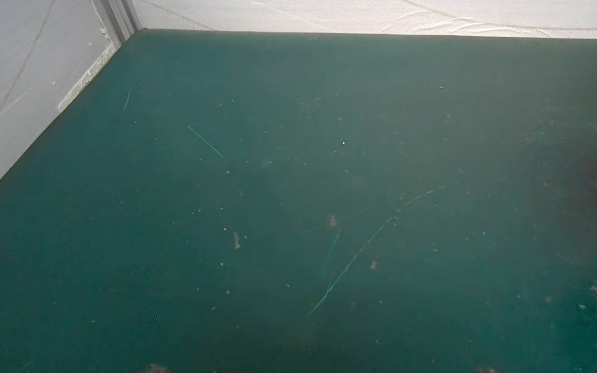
Operator: checking depth order, the spot at pixel <542, 151> or the spot at pixel <319, 308> nearer the camera? Return JSON.
Robot: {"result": "spot at pixel <319, 308>"}
Operator: checking depth order, the spot at pixel <588, 286> or the spot at pixel <572, 170> nearer the camera? Return JSON.
Robot: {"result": "spot at pixel <588, 286>"}
Operator: How far is it from the spot at pixel <319, 308> over to the spot at pixel <572, 170>, in millimeters? Return JSON.
Robot: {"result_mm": 209}
